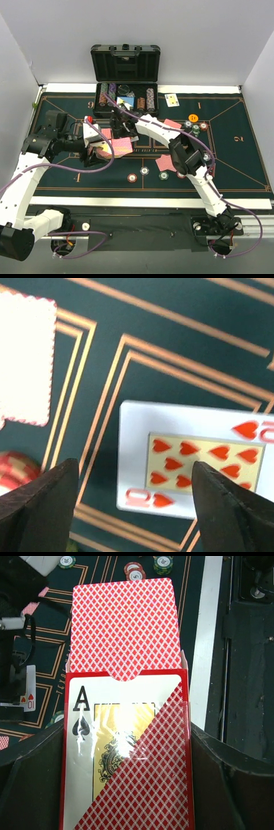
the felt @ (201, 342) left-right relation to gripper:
right
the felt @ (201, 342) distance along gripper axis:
1.3 inches
